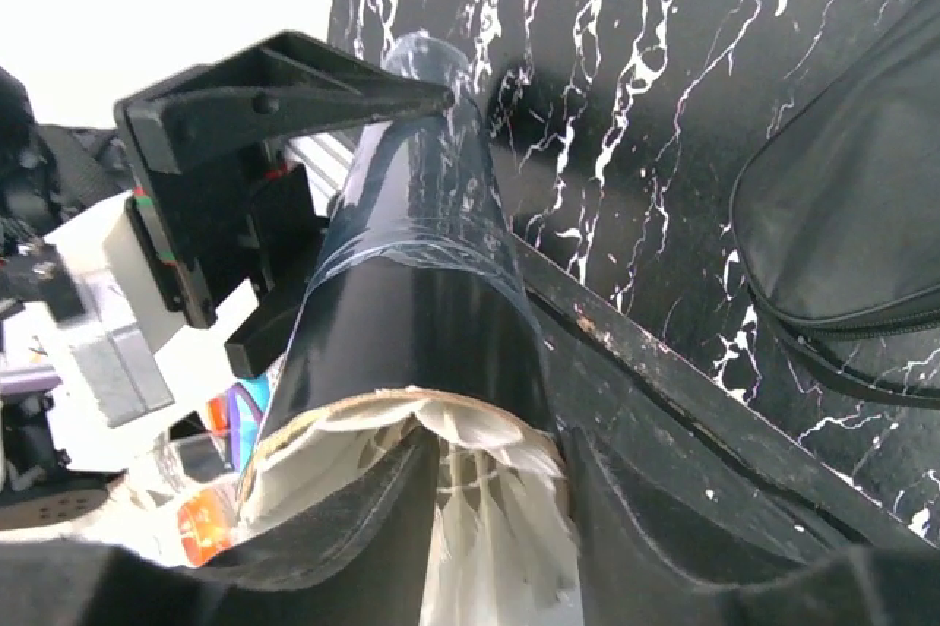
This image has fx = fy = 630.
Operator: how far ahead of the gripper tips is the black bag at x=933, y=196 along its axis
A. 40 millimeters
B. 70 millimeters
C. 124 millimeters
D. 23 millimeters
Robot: C.
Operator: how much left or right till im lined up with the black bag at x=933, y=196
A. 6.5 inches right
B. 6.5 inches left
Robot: A.
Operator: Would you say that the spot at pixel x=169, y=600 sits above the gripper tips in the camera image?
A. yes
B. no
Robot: B.
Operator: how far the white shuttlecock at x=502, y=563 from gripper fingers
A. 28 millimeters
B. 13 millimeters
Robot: A.
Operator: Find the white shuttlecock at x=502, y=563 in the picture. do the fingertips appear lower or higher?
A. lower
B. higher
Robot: B.
